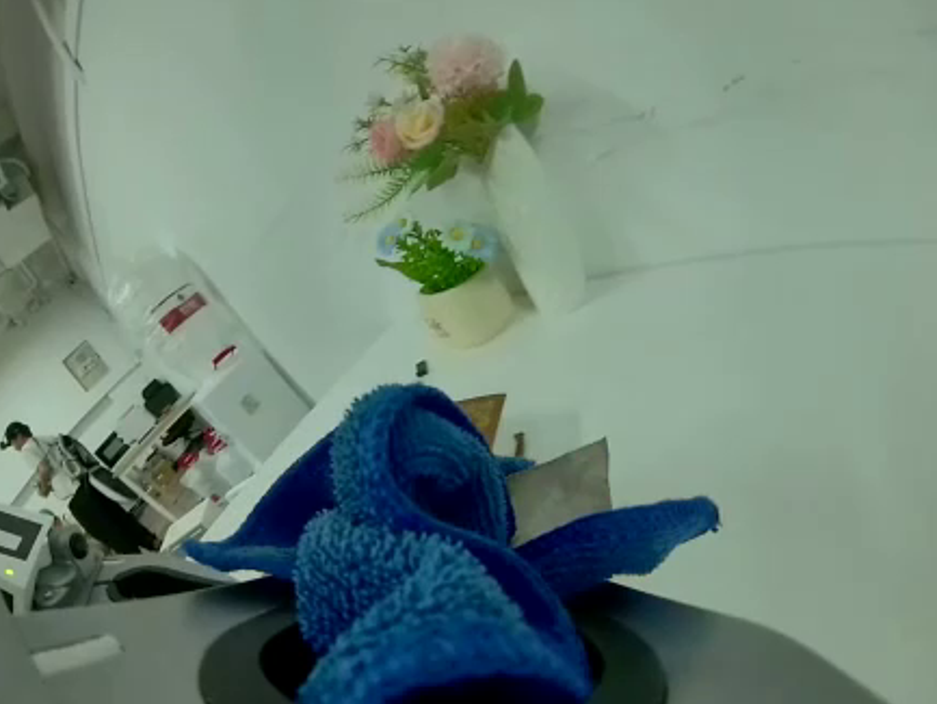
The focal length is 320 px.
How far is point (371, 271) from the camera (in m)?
0.566
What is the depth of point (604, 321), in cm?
30.0
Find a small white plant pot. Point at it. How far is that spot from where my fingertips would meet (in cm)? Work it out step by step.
Where the fingertips would meet: at (419, 546), depth ≈ 10.7 cm
Small white plant pot: at (468, 315), depth ≈ 37.8 cm
Ahead = object depth − fingertip depth = 37.8 − 10.7 = 27.1 cm
Right of the fingertips ≈ 4.1 cm
Down from the fingertips ≈ -14.6 cm
Distance = √(ahead² + right² + down²) = √(27.1² + 4.1² + (-14.6)²) = 31.1 cm
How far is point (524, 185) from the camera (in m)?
0.272
